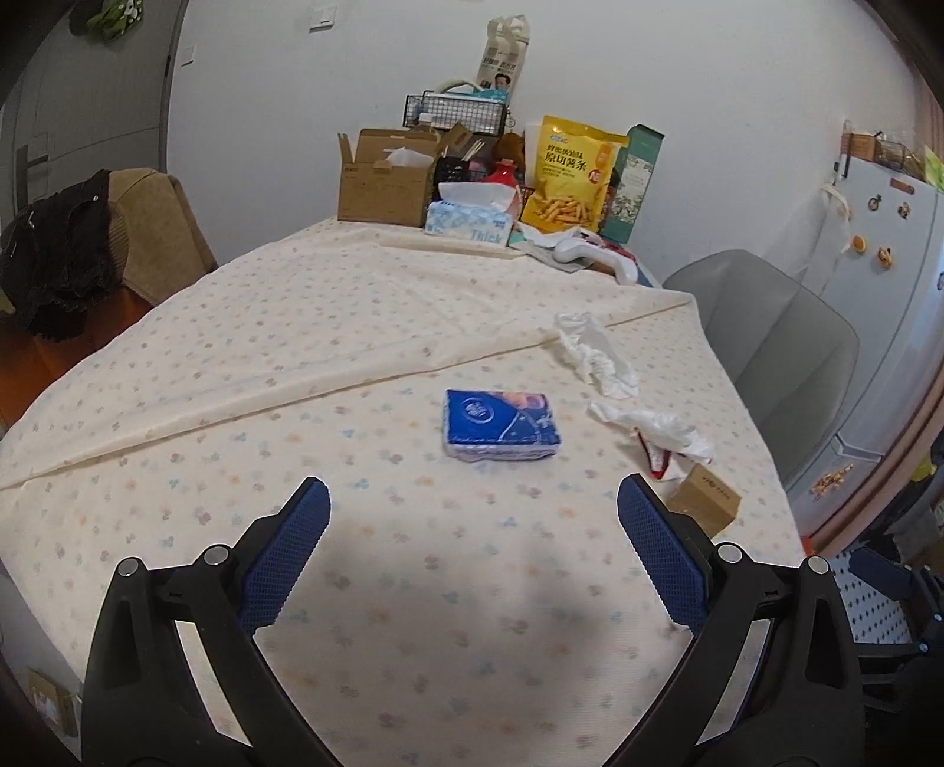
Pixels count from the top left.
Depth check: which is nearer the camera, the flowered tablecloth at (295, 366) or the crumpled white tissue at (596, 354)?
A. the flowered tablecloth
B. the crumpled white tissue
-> A
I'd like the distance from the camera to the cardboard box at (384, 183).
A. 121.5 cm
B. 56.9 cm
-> B
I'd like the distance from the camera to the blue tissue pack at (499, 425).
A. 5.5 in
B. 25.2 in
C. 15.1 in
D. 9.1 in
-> D
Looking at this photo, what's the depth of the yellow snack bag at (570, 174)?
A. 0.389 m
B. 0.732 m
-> B
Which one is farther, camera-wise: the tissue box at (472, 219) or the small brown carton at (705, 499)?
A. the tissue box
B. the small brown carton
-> A
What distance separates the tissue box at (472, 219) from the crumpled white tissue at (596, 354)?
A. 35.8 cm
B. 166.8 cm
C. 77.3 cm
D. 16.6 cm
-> A
